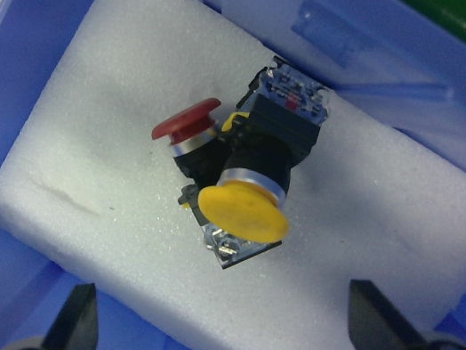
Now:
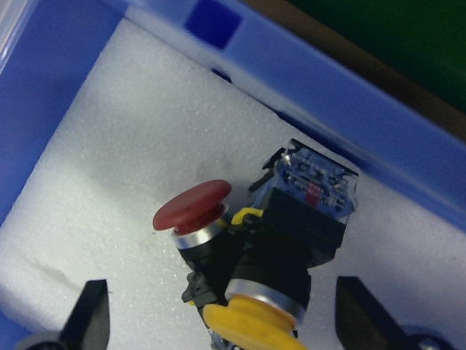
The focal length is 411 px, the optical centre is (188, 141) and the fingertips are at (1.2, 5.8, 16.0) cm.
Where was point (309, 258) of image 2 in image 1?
[289, 156]
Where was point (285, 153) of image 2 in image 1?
[268, 69]
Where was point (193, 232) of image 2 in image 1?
[187, 139]
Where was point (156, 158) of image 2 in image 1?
[153, 83]
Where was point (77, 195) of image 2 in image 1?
[81, 119]
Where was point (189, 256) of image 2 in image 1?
[184, 163]
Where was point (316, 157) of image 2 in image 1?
[295, 72]
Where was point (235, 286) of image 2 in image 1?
[226, 174]
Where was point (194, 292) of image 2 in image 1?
[188, 196]
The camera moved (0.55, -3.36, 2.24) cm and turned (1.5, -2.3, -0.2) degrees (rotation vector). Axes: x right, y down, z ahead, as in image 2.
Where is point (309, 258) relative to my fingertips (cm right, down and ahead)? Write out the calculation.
Same point in image 1: (289, 156)
Lens distortion: small
With the camera's turn undone = (289, 156) rotated by (-1.5, 2.3, 0.2) degrees = (307, 167)
Disparity in y = 167 - 258 = -91 px
Pixels from centre = 167 - 141 = 26 px
Depth = (focal length × move down - pixels from centre × move ahead) / disparity = (411 × (-3.36) - 26 × 2.24) / (-91) = (-1380.96 - 58.24) / (-91) = -1439.2 / (-91) = 15.8 cm
Right of the camera = (x - centre x) × depth / focal length = (309 - 188) × 15.8 / 411 = 4.7 cm
Down from the camera = (y - centre y) × depth / focal length = (258 - 141) × 15.8 / 411 = 4.5 cm
From the fingertips = (right, down, depth) - fingertips = (4.7, 4.5, 15.8) - (1.2, 5.8, 16.0) = (3.5, -1.3, -0.2) cm
Would closing now pinch that exact spot? maybe
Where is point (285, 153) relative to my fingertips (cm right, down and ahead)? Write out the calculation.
Same point in image 1: (268, 69)
Lens distortion: small
With the camera's turn undone = (268, 69) rotated by (-1.5, 2.3, 0.2) degrees = (285, 80)
Disparity in y = 80 - 153 = -73 px
Pixels from centre = 80 - 141 = -61 px
Depth = (focal length × move down - pixels from centre × move ahead) / disparity = (411 × (-3.36) - (-61) × 2.24) / (-73) = (-1380.96 - (-136.64)) / (-73) = -1244.32 / (-73) = 17.0 cm
Right of the camera = (x - centre x) × depth / focal length = (285 - 188) × 17.0 / 411 = 4.0 cm
Down from the camera = (y - centre y) × depth / focal length = (153 - 141) × 17.0 / 411 = 0.5 cm
From the fingertips = (right, down, depth) - fingertips = (4.0, 0.5, 17.0) - (1.2, 5.8, 16.0) = (2.8, -5.3, 1.0) cm
Would closing now pinch that exact spot? no
